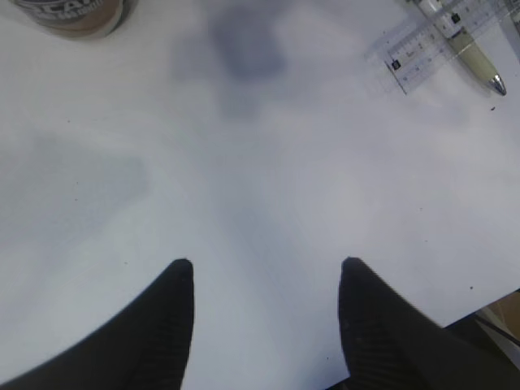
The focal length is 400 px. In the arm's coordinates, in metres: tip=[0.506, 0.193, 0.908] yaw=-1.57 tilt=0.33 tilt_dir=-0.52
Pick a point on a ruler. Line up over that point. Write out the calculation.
Ruler: pixel (412, 50)
Spot straight below the gripper: (229, 213)
Error right in the picture ≈ 0.120 m
Error up in the picture ≈ 0.105 m
Picture right, in the arm's axes = (cos(yaw), sin(yaw)) = (cos(-1.57), sin(-1.57)) = (0.001, -1.000)
Picture up, in the arm's axes = (-sin(yaw), cos(yaw)) = (1.000, 0.001)
Move = error right × picture right + error up × picture up = 0.120 × (0.001, -1.000) + 0.105 × (1.000, 0.001) = (0.105, -0.120) m
Target = tip + move = (0.506, 0.193) + (0.105, -0.120) = (0.611, 0.073) m
Length of the move = √(0.105² + (-0.120)²) = 0.159 m
Lined up already (within 0.02 m)? 0.159 ≥ 0.02, so no
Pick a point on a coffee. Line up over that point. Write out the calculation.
Coffee: pixel (69, 18)
Spot straight below the gripper: (229, 213)
Error right in the picture ≈ -0.078 m
Error up in the picture ≈ 0.101 m
Picture right, in the arm's axes = (cos(yaw), sin(yaw)) = (cos(-1.57), sin(-1.57)) = (0.001, -1.000)
Picture up, in the arm's axes = (-sin(yaw), cos(yaw)) = (1.000, 0.001)
Move = error right × picture right + error up × picture up = -0.078 × (0.001, -1.000) + 0.101 × (1.000, 0.001) = (0.101, 0.078) m
Target = tip + move = (0.506, 0.193) + (0.101, 0.078) = (0.607, 0.271) m
Length of the move = √(0.101² + 0.078²) = 0.128 m
Lined up already (within 0.02 m)? 0.128 ≥ 0.02, so no
